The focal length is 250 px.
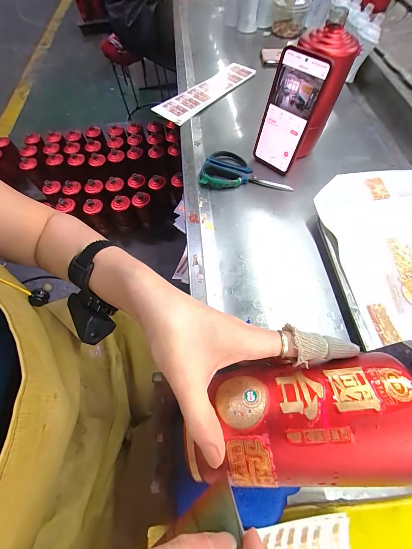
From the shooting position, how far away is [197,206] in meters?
0.417

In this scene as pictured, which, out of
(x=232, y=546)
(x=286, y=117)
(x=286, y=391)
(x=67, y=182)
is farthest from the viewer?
(x=67, y=182)

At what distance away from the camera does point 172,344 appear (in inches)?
6.71

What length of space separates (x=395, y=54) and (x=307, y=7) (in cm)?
31.4

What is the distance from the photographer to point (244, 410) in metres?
0.181

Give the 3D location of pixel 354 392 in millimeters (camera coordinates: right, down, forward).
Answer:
(101, 80, 169)

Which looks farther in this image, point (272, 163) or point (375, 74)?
point (375, 74)

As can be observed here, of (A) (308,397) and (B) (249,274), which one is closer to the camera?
(A) (308,397)

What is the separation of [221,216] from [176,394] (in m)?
0.309

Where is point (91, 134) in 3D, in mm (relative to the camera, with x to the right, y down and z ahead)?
(-585, -719, 1245)

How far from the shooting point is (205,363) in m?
0.175

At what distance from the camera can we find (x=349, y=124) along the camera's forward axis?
571mm

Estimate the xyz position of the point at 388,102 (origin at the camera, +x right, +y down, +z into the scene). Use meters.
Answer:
(0.416, -0.394, 0.549)

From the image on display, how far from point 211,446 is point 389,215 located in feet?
1.350

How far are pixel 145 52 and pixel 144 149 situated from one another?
53.2cm

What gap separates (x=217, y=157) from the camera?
0.471 metres

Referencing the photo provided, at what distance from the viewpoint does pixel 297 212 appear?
41.7 cm

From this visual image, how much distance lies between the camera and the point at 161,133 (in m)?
1.234

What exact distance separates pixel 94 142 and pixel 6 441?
1.373 meters

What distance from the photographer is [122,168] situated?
3.787ft

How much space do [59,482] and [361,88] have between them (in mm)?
972

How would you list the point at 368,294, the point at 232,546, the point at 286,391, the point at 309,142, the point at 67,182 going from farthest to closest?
the point at 67,182 > the point at 309,142 > the point at 368,294 > the point at 286,391 > the point at 232,546

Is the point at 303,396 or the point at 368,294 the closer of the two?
the point at 303,396
